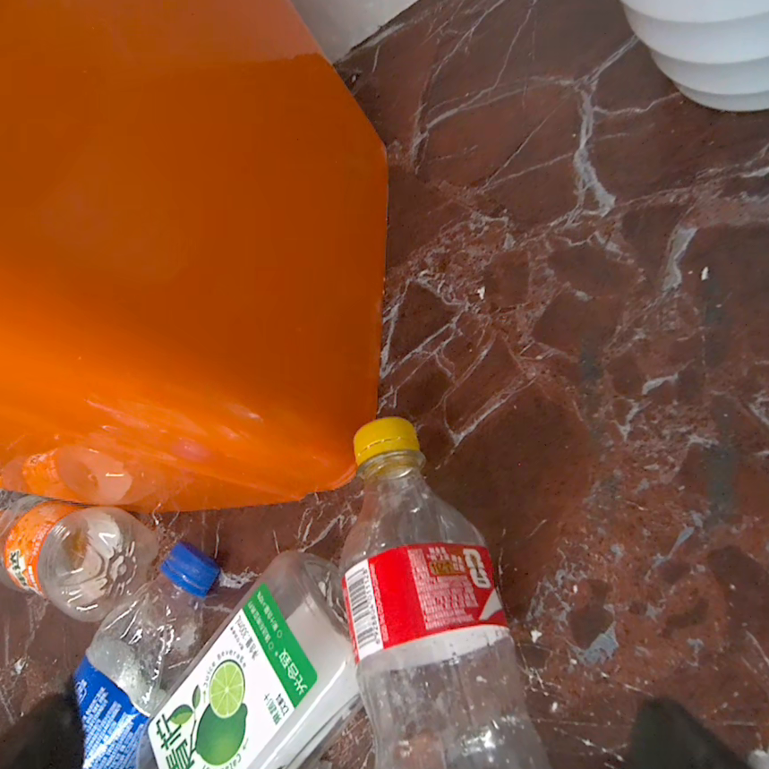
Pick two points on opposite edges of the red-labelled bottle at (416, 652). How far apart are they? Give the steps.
Real span ≈ 5.6 cm
Edge pixels: (358, 665), (507, 632)
Apparent span = √((507 - 358)² + (665 - 632)²) = 153 px
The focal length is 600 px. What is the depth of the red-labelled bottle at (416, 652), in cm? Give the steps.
Depth = focal length · real span / apparent span = 600 · 5.6 / 153 = 22.0 cm
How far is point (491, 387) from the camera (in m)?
0.298
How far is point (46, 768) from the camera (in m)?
0.083
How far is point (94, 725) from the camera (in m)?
0.315
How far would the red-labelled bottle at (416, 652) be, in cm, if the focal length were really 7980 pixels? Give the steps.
Depth = focal length · real span / apparent span = 7980 · 5.6 / 153 = 292.1 cm
